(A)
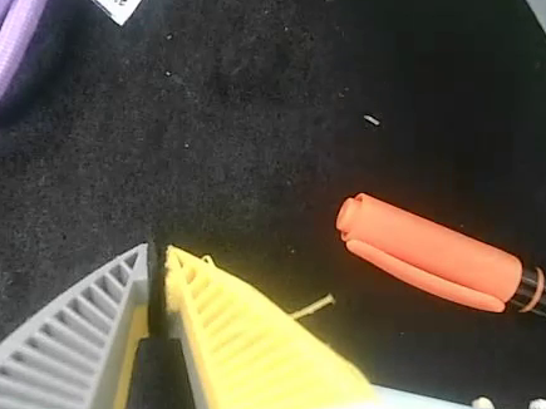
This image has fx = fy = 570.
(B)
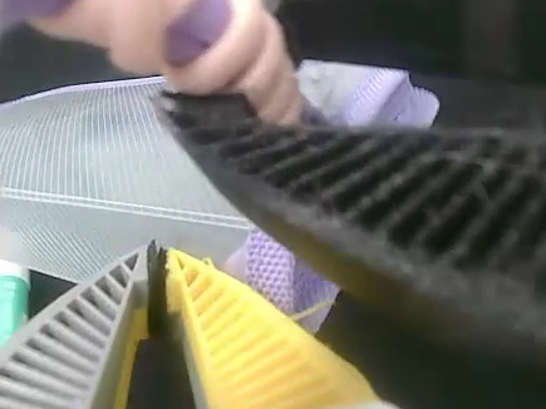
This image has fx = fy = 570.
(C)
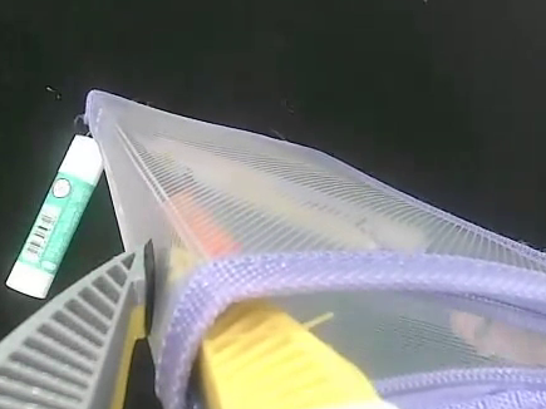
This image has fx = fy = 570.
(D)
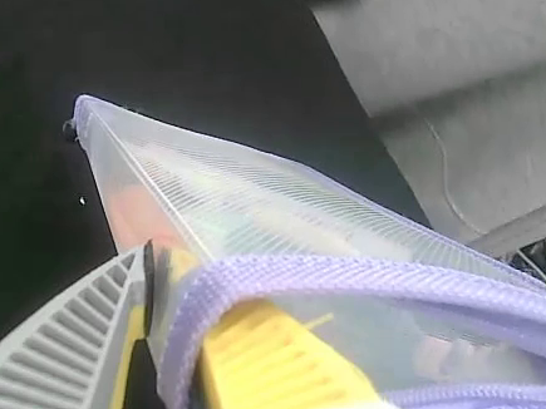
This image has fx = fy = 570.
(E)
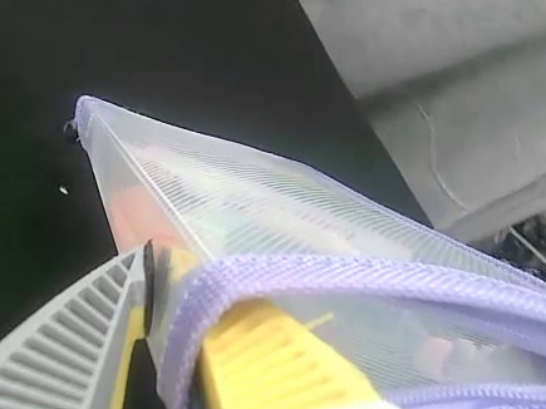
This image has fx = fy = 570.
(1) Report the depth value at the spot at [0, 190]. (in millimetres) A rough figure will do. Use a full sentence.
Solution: The camera depth at the spot at [0, 190] is 310 millimeters.
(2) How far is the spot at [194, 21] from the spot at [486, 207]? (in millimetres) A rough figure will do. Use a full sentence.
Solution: The Euclidean distance from the spot at [194, 21] to the spot at [486, 207] measures 420 millimeters.
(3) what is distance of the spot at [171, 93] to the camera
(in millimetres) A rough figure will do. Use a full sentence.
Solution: The spot at [171, 93] appears at a camera distance of 379 millimeters.
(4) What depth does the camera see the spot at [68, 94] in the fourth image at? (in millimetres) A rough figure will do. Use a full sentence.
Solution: The distance between the lens and the spot at [68, 94] in the fourth image is 341 millimeters.
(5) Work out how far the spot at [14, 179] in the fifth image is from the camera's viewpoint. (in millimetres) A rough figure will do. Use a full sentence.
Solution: Seen from the camera, the spot at [14, 179] in the fifth image lies at a depth of 314 millimeters.
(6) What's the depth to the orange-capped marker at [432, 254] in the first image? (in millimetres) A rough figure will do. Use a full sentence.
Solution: From where the picture was taken, the orange-capped marker at [432, 254] in the first image is about 131 millimeters away.
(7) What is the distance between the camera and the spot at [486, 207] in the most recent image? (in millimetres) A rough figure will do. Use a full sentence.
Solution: In camera coordinates, the spot at [486, 207] in the most recent image has a depth of 669 millimeters.
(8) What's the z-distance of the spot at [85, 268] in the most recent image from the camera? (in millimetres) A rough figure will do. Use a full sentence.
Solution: The z-distance from the camera to the spot at [85, 268] in the most recent image is 327 millimeters.
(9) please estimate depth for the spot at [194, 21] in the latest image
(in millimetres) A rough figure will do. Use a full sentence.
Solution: The camera sees the spot at [194, 21] in the latest image at a depth of 399 millimeters.
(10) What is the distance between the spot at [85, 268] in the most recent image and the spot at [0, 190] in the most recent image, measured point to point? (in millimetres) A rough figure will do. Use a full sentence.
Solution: As the crow flies, the spot at [85, 268] in the most recent image to the spot at [0, 190] in the most recent image is 65 millimeters.
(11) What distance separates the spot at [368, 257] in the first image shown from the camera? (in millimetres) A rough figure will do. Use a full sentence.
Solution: The spot at [368, 257] in the first image shown has a depth from the camera of 134 millimeters.
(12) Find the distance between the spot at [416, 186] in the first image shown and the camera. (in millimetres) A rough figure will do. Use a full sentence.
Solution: The picture puts the spot at [416, 186] in the first image shown at a depth of 141 millimeters.
